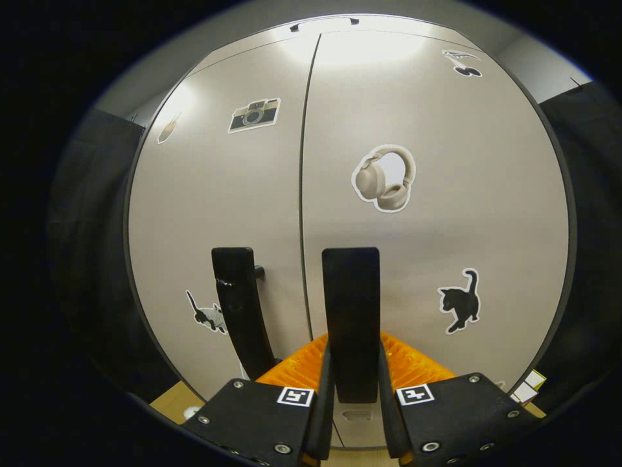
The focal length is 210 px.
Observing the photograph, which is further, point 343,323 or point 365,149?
point 365,149

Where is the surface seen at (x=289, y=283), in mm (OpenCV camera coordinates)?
(-21, 53, 191)

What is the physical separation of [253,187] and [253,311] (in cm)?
13.4

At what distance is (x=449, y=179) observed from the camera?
16.0 centimetres

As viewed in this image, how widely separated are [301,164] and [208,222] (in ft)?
0.401

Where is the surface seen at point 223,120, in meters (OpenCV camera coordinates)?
(-0.123, -0.164, 0.217)

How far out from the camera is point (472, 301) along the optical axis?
0.487 ft

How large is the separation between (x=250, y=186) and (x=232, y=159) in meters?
0.048

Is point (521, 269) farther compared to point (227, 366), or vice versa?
point (227, 366)

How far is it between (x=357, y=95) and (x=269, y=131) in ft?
0.358

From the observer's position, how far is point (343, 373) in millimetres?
105

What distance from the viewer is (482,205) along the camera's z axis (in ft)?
0.494

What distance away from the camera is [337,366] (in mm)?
106

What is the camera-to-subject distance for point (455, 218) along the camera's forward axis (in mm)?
157

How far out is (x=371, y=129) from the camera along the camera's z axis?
179 millimetres

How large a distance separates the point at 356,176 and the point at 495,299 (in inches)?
8.13

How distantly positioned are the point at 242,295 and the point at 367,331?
3.34 inches

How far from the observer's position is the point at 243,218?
20.3 centimetres

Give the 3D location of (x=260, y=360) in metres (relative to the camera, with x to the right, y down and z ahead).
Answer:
(-0.046, 0.111, 0.132)

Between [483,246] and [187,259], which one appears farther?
[187,259]

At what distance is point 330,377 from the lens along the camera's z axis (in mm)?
81
